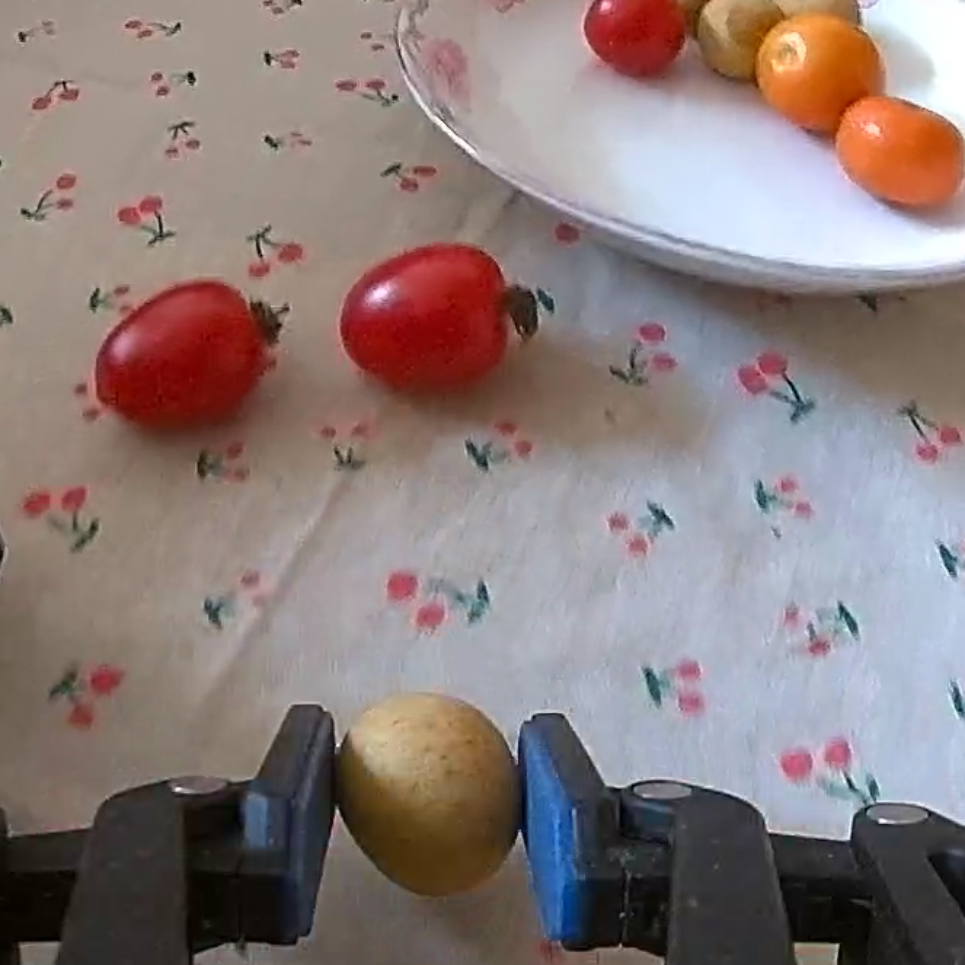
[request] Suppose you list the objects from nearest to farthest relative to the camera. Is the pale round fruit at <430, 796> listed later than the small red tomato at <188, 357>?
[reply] no
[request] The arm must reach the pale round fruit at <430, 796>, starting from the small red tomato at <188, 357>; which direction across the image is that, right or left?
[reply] right
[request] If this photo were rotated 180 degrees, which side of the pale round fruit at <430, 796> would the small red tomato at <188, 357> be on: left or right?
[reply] right
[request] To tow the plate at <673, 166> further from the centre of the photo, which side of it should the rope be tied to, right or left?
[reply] right
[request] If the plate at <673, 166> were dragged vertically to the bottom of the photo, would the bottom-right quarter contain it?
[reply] yes
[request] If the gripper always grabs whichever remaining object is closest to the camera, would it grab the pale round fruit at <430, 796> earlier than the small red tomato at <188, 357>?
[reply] yes
